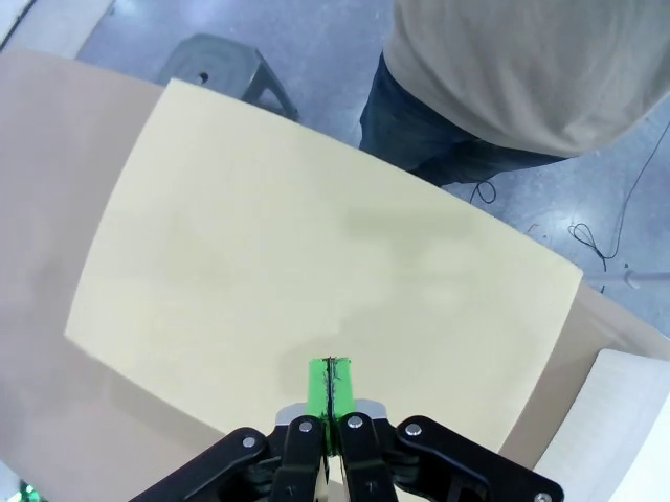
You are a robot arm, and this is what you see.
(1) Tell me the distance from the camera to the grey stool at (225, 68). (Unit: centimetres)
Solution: 89.0 centimetres
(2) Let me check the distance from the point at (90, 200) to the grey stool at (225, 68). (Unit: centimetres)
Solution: 64.0 centimetres
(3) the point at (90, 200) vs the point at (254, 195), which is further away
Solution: The point at (90, 200)
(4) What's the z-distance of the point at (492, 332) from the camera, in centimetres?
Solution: 23.0 centimetres
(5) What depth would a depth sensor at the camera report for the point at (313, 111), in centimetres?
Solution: 123.4 centimetres
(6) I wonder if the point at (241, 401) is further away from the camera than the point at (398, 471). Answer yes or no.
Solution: Yes
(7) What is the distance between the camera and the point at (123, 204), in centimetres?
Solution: 25.1 centimetres
